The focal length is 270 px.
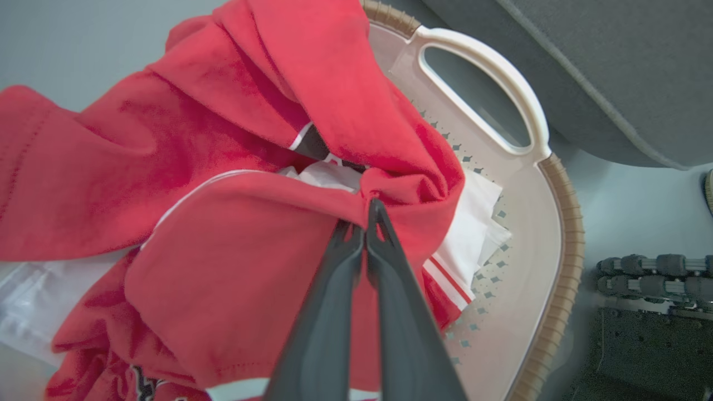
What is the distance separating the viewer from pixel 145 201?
0.14m

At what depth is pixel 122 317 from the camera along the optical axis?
131mm

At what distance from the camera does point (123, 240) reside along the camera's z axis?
0.449ft

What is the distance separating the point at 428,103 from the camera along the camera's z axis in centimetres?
18.6

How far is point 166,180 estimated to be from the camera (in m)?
0.14

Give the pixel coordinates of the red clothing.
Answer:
(250, 245)

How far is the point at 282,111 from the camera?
0.450 ft

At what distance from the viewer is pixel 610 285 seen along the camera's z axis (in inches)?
8.05

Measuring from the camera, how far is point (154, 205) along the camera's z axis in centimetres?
14.2
